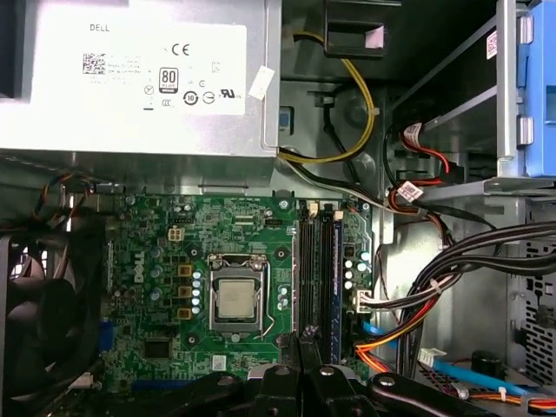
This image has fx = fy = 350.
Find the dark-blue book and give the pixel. I don't see a dark-blue book.
Depth to the grey power supply near column 130, row 79, please. Reply in plain English. 0.158 m from the camera.
